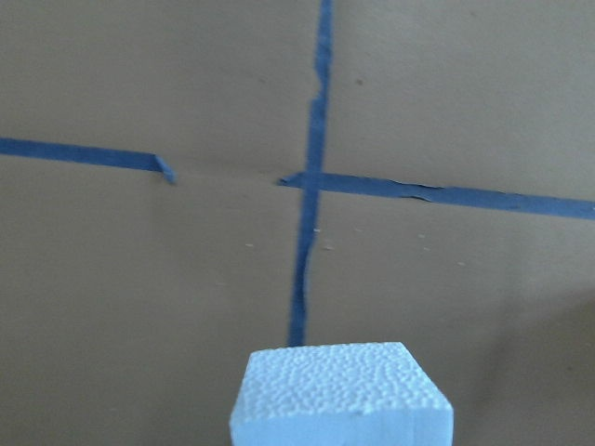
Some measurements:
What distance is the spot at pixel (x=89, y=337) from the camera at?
9.7 in
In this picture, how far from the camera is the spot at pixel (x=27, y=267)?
9.8 in
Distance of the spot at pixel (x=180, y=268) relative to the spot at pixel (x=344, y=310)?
3.7 in
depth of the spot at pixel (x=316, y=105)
9.5 in
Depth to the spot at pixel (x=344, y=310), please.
9.4 in
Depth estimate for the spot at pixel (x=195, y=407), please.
9.6 in
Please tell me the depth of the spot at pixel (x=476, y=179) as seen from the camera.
9.3 in
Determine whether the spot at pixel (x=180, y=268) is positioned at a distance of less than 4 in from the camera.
no
